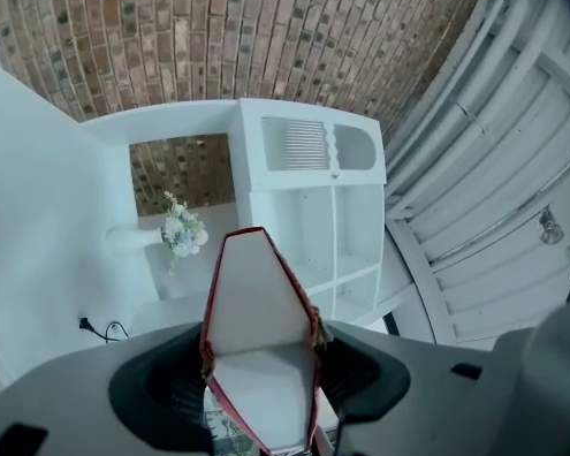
Q: Tell me which of pixel (326, 212) and pixel (180, 282) sits nearer to the lens. Reply in plain English.
A: For pixel (326, 212) versus pixel (180, 282), closer to the camera is pixel (326, 212).
Q: How far is pixel (183, 108) from where the picture was taken? Reply in plain English.
A: Pixel (183, 108) has a depth from the camera of 56.2 centimetres.
Q: Quick sanity check: pixel (173, 100) more than 50 centimetres out from the camera? Return a boolean.
A: True
Q: Say how far pixel (180, 282) is from pixel (111, 153). Reply in plain English.
A: The distance from pixel (180, 282) to pixel (111, 153) is 83.0 centimetres.
Q: dist pixel (289, 241) to pixel (183, 108)? Reply in plain English.
A: In the real scene, pixel (289, 241) and pixel (183, 108) are separated by 81.4 centimetres, point to point.
Q: From the camera, how far is pixel (111, 153)? Reply in plain English.
A: From the look of it, pixel (111, 153) is 54.0 centimetres from the camera.
